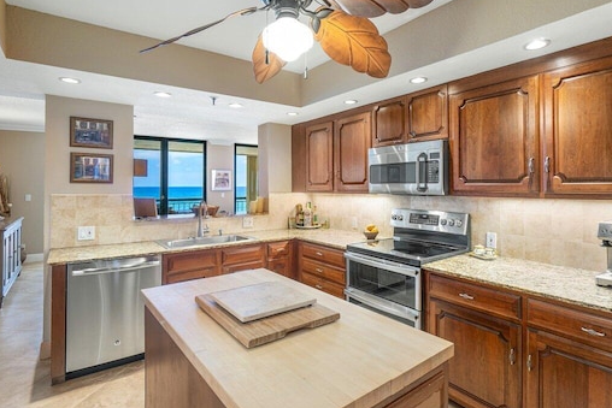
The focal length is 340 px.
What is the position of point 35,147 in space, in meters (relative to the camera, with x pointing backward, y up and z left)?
(-6.40, 1.03, 4.78)

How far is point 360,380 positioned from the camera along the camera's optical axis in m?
0.91

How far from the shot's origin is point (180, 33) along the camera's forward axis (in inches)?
97.1

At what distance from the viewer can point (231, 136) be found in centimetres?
707

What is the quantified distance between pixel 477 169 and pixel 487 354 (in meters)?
1.16

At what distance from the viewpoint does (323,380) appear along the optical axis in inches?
36.0

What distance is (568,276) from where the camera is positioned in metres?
1.87

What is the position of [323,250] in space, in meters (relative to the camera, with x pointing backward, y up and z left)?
(-3.26, -0.44, -0.18)

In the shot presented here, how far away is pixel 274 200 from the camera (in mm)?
4179

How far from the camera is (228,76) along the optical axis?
9.62 ft

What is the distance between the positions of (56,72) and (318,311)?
2.47 m

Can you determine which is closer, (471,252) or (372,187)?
(471,252)

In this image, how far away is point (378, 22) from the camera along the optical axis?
222 cm

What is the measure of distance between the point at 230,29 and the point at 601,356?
9.41 ft

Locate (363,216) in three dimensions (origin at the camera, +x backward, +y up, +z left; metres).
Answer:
(-3.68, -0.12, -0.64)

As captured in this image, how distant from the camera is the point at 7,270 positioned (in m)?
4.60

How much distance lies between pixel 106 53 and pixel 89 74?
183 mm

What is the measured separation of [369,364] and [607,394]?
1328 mm

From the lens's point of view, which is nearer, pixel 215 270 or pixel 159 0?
pixel 159 0

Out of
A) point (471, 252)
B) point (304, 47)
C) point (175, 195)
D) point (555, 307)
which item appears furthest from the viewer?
point (175, 195)

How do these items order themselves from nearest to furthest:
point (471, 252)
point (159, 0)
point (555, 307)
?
point (555, 307) < point (159, 0) < point (471, 252)

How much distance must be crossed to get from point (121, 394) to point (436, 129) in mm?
2975
